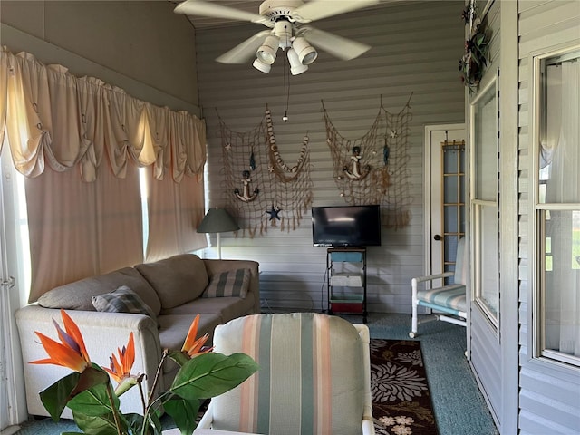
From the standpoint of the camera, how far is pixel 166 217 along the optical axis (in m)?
4.41

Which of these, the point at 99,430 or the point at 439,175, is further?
the point at 439,175

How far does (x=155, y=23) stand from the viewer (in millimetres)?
4355

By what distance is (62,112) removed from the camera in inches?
117

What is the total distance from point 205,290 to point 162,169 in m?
1.32

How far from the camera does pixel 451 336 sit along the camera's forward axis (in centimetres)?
402

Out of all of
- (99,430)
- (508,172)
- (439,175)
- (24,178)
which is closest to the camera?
(99,430)

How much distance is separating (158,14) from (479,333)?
172 inches

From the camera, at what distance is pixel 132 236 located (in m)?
3.85

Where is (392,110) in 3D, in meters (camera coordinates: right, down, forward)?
(1.20, -1.25, 4.75)

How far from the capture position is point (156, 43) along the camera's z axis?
4.38m

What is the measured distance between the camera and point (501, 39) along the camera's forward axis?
6.98ft

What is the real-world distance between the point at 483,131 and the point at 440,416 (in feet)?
6.39

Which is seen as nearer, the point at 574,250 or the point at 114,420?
the point at 114,420

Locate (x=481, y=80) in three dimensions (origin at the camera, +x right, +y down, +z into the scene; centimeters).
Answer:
(128, -92, 272)

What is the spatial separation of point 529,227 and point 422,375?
1.72 m

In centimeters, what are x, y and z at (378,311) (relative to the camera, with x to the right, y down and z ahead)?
(107, 113, 493)

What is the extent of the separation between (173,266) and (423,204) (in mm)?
2864

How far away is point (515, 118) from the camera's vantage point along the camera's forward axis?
6.80 ft

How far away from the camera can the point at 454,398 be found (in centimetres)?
286

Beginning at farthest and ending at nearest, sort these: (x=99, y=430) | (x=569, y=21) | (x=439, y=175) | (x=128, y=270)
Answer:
1. (x=439, y=175)
2. (x=128, y=270)
3. (x=569, y=21)
4. (x=99, y=430)

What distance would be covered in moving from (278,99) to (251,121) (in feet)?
1.45
